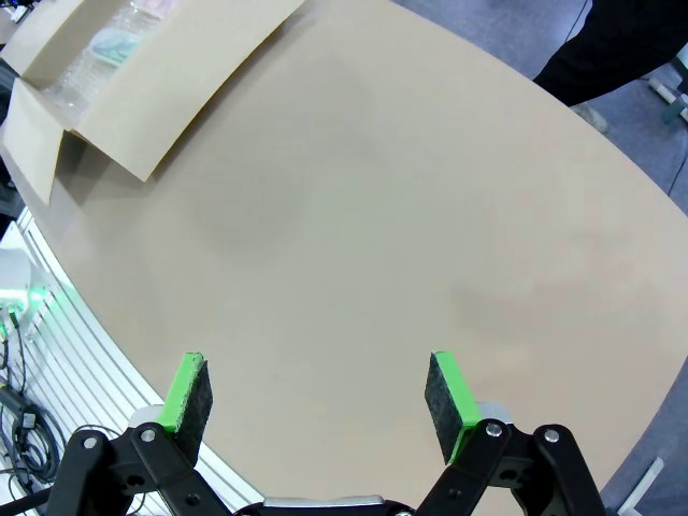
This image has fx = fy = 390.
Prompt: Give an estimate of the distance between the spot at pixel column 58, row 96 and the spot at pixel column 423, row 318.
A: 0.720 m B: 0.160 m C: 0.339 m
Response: A

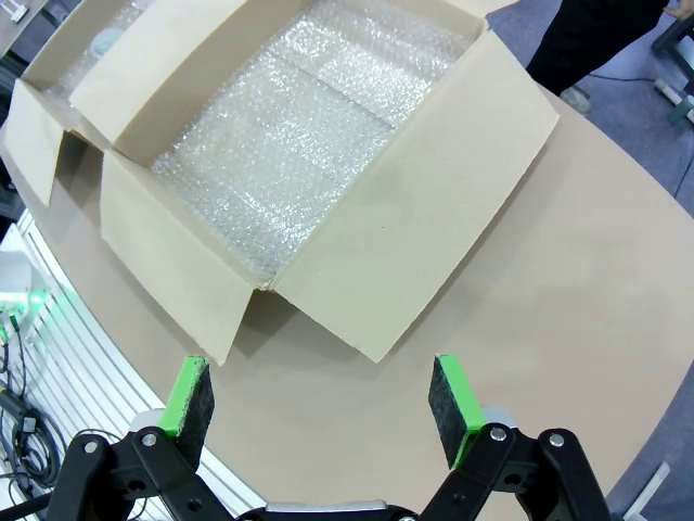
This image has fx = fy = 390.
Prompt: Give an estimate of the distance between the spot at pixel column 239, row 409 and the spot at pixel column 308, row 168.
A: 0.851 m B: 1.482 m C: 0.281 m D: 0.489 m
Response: C

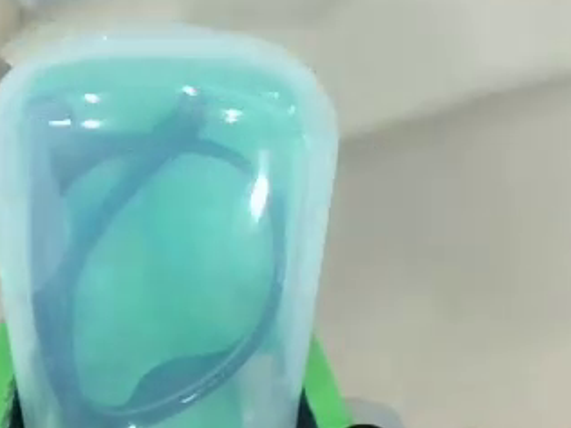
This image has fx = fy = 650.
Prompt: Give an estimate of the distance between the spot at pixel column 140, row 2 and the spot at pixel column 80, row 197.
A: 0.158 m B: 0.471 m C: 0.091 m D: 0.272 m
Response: A

